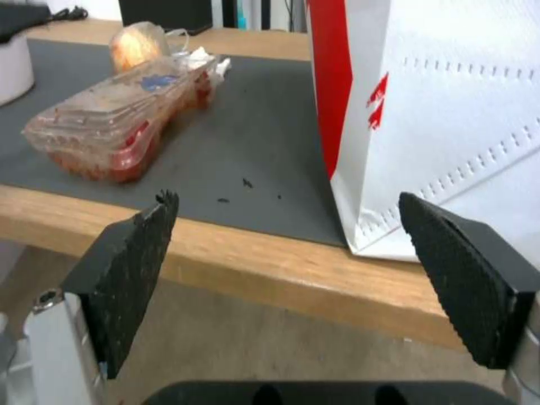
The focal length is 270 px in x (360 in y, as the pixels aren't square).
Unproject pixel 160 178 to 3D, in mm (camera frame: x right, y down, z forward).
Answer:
(-102, -17, 254)

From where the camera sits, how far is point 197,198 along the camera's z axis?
0.776 ft

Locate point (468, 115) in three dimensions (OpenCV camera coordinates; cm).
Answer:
(10.4, -3.4, 14.2)

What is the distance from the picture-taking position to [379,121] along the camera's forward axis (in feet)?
0.516

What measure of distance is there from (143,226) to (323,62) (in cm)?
15.2

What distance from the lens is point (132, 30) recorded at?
410mm

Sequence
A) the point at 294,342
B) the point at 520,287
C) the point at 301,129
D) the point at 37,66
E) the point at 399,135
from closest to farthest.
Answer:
the point at 520,287 → the point at 399,135 → the point at 301,129 → the point at 37,66 → the point at 294,342

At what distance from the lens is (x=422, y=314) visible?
0.175 m

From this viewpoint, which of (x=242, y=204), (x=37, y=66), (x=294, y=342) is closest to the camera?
(x=242, y=204)

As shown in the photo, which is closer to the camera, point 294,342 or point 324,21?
point 324,21

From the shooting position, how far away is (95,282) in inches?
2.87

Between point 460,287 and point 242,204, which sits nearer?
point 460,287

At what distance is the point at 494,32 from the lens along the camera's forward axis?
127 mm

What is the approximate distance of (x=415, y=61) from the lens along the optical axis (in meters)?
0.140

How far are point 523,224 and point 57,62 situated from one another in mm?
659

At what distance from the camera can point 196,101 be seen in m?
0.353

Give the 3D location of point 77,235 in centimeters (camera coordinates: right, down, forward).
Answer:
(-15.3, 2.0, 21.4)

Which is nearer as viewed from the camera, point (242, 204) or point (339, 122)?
point (339, 122)

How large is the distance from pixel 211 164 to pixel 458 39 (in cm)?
20.7

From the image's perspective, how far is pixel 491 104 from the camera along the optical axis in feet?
0.450

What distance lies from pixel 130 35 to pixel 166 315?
810mm

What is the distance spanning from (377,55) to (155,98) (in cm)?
22.8

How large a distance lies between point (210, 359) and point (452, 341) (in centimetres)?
87.1
